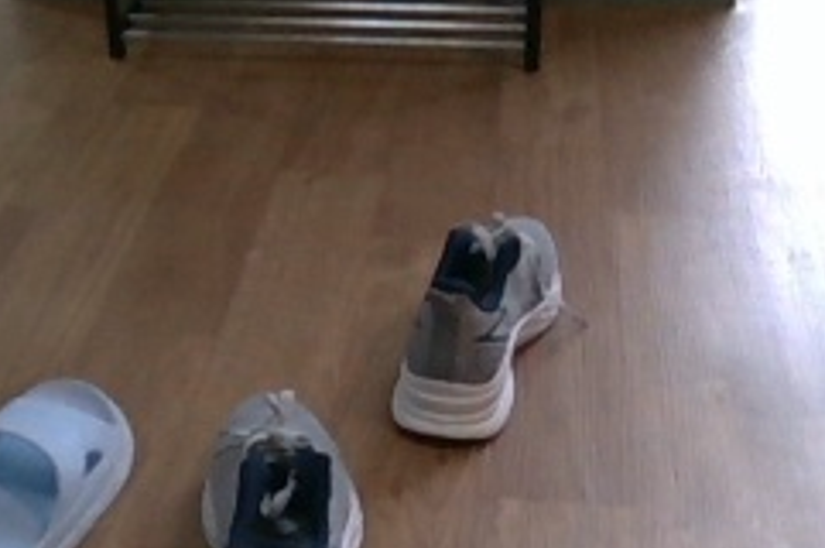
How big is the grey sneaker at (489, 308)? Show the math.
Real span ≈ 17.8 cm
Edge pixels: (441, 435), (524, 218)
Span in the image = √((524 - 441)² + (435 - 218)²) = 232 px
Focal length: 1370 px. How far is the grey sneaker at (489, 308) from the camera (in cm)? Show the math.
Depth = focal length · real span / span in the image = 1370 · 17.8 / 232 = 105.1 cm
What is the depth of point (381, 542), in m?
0.886
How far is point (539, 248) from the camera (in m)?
1.041
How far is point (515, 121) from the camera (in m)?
1.454
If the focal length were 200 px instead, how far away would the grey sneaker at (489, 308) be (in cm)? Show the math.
Depth = focal length · real span / span in the image = 200 · 17.8 / 232 = 15.3 cm
